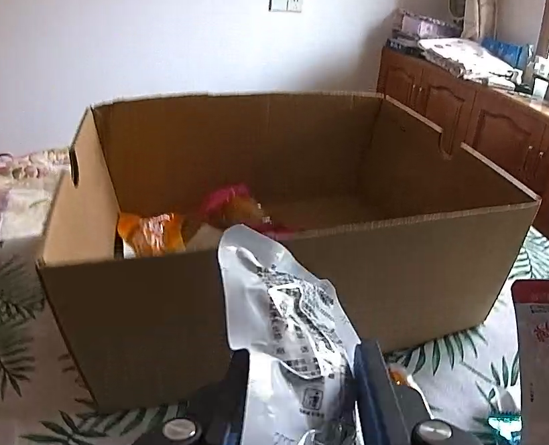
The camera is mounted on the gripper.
Which has more distance from the camera: the cardboard box at (415, 276) or point (405, 350)?
point (405, 350)
Report the depth value at point (246, 438). In metres, please.
0.08 m
checking depth order, point (125, 422) or point (293, 173) nearer the camera?
point (125, 422)
Which is closer to where the photo was taken from, point (445, 163) or point (346, 37)?
point (445, 163)
Not the pixel distance, the real one: how far is the cardboard box at (415, 276) from point (246, 438) (metres)?
0.18 m
distance from camera to point (218, 315) (metres)?
0.20 m
Point (125, 422) to point (346, 37), how far (metres)?
2.20 m
